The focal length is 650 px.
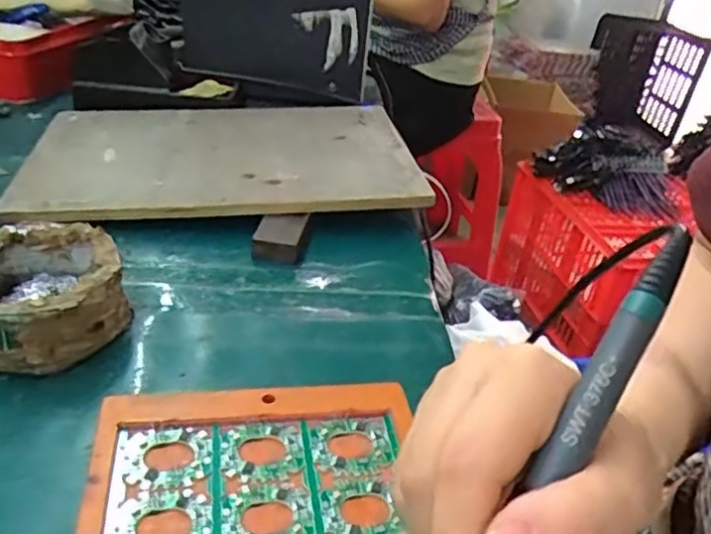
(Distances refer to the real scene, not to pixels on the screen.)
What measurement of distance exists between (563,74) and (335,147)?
7.924ft

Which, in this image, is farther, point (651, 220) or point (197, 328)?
point (651, 220)

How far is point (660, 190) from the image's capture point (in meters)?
1.34

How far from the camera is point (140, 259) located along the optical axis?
0.42m

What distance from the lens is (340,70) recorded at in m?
0.69

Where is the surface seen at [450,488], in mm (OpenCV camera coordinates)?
(26, 60, 177)

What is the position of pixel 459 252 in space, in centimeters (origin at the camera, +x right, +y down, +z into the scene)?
(26.7, -3.7, 168.3)

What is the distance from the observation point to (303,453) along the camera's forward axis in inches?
11.17

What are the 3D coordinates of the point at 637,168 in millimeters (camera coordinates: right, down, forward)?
(574, -201, 1347)

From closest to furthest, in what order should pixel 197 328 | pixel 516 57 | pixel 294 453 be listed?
pixel 294 453 → pixel 197 328 → pixel 516 57

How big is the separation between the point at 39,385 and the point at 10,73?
1.258 ft

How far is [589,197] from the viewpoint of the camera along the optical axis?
52.60 inches

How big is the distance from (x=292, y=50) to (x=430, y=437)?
0.55m

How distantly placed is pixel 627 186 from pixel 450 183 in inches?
16.40

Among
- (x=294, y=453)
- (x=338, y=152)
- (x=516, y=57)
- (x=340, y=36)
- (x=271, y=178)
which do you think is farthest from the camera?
(x=516, y=57)

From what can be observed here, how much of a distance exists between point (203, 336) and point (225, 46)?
0.39 m

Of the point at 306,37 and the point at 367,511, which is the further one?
the point at 306,37

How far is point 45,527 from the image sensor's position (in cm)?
25.4

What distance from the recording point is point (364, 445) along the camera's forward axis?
293mm

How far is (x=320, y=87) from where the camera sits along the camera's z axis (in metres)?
0.69

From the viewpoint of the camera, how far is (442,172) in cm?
157.6

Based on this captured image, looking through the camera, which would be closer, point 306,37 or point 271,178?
point 271,178

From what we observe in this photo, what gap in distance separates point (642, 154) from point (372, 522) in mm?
1288
